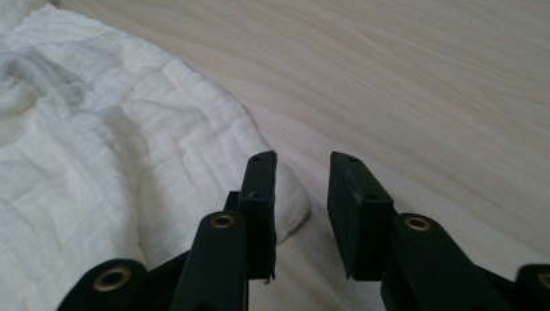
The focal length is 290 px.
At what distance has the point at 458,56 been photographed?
0.538 feet

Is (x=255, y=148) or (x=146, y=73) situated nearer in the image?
(x=255, y=148)

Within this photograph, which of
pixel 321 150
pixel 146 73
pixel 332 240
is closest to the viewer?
pixel 332 240

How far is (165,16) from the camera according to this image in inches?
7.77

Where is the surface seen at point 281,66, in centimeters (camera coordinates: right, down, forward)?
(0.3, -5.1, 16.8)

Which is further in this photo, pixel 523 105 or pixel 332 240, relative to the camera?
pixel 523 105

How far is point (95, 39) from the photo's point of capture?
19.1 cm

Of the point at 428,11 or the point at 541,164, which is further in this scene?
the point at 428,11

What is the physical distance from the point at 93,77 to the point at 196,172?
97 millimetres

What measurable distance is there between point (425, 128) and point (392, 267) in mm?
95

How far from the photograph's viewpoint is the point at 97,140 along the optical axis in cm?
15.1

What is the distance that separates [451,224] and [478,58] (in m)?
0.10

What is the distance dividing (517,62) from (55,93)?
26.3cm

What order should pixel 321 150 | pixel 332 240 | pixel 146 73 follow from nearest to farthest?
pixel 332 240 → pixel 321 150 → pixel 146 73

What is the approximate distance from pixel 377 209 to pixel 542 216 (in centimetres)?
9.7

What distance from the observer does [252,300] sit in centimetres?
11.0

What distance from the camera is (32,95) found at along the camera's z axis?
0.554 feet

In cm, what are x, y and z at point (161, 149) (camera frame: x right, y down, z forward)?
(-5.7, -0.3, 14.6)

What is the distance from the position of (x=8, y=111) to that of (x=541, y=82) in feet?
0.96

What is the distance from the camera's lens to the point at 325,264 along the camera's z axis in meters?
0.12

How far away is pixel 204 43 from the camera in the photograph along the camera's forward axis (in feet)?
0.60

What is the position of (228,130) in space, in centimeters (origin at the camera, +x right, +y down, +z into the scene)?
(-2.4, -1.3, 14.8)

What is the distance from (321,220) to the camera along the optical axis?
0.404 ft
